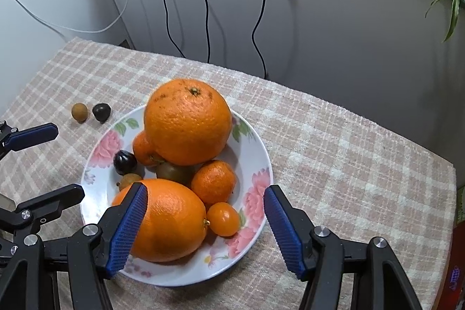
**Does the loose longan have to move farther from or closer to the camera to get to the small orange kumquat?
a) closer
b) farther**
a

**The white floral plate seen at (252,163) doesn't move. Which way, right or left, does the loose dark plum need to travel in the image to reach it?
a) right
b) left**
a

**Does sliding the loose longan across to the white floral plate seen at (252,163) bring it closer to the camera or take it farther from the camera?
a) farther
b) closer**
b

**Find the small orange kumquat in the image. Is the loose longan to the right or left of it?
a) right
b) left**
b

**The small orange kumquat is fixed. To meet it, should the loose dark plum go farther from the camera or closer to the camera? Choose one of those two.
a) farther
b) closer**
b

